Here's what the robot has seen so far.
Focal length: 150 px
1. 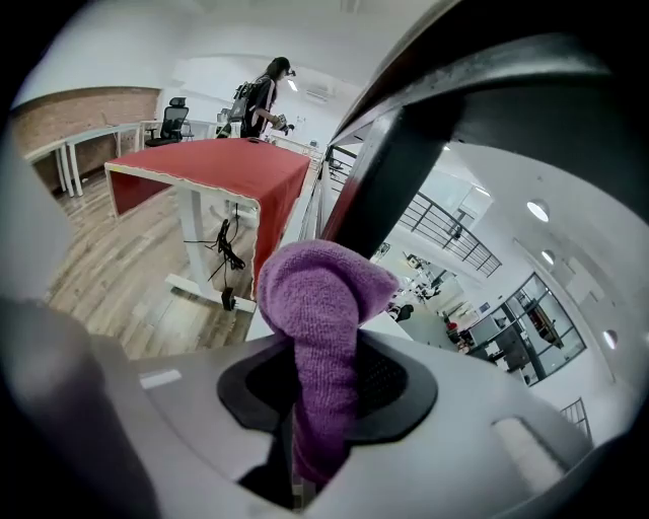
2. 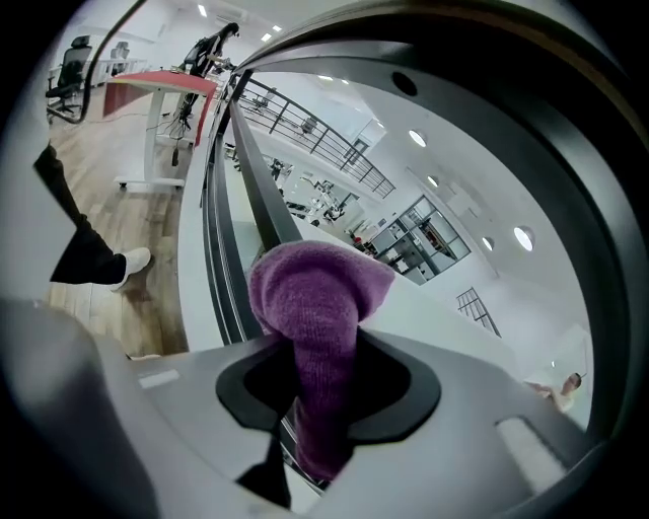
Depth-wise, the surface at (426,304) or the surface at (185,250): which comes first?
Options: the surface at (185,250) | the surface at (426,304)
the surface at (185,250)
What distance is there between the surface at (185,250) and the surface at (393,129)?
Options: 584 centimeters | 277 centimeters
584 centimeters
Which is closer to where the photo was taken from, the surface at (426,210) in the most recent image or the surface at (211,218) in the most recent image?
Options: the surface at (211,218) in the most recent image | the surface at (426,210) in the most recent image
the surface at (211,218) in the most recent image
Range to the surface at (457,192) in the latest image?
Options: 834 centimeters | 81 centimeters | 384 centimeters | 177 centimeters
384 centimeters
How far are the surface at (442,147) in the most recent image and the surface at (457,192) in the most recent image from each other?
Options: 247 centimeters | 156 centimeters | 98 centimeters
156 centimeters
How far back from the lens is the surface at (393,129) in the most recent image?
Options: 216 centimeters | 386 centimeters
386 centimeters
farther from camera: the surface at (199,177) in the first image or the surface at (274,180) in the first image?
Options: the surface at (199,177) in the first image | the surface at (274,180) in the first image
the surface at (274,180) in the first image
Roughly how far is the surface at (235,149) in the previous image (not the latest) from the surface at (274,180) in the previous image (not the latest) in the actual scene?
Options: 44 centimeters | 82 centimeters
44 centimeters
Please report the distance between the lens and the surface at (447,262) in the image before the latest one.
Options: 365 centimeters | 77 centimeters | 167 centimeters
365 centimeters
